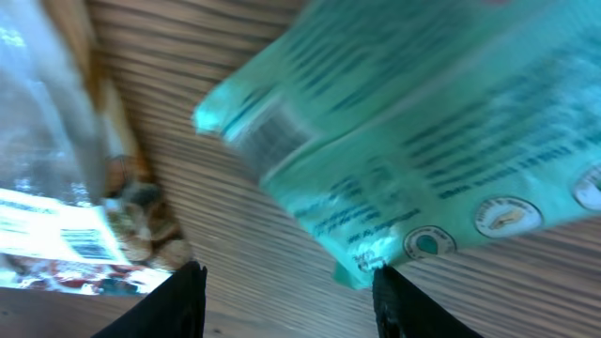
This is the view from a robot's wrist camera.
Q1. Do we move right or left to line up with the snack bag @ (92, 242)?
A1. Left

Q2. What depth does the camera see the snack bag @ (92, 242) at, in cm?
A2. 12 centimeters

